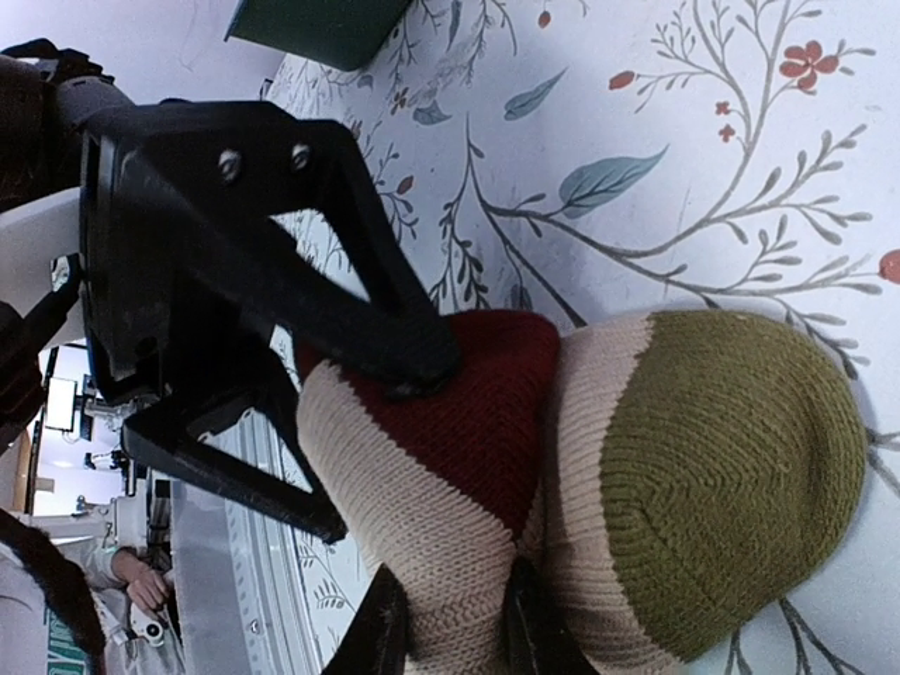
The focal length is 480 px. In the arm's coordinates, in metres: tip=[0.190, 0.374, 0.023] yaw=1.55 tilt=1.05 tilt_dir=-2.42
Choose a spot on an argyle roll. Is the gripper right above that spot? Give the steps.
Argyle roll: pixel (689, 442)
Where the gripper would land: (531, 561)
Offset right in the image ≈ 0.048 m
Offset up in the image ≈ 0.027 m
Image right, in the arm's axes = (cos(yaw), sin(yaw)) = (cos(1.55), sin(1.55)) = (0.021, 1.000)
Image up, in the arm's axes = (-sin(yaw), cos(yaw)) = (-1.000, 0.021)
Move = offset right × image right + offset up × image up = 0.048 × (0.021, 1.000) + 0.027 × (-1.000, 0.021) = (-0.026, 0.049) m
Target = tip + move = (0.190, 0.374) + (-0.026, 0.049) = (0.164, 0.423) m
Distance to move = √((-0.026)² + 0.049²) = 0.055 m
Lined up (within 0.02 m)? 0.055 ≥ 0.02, so no
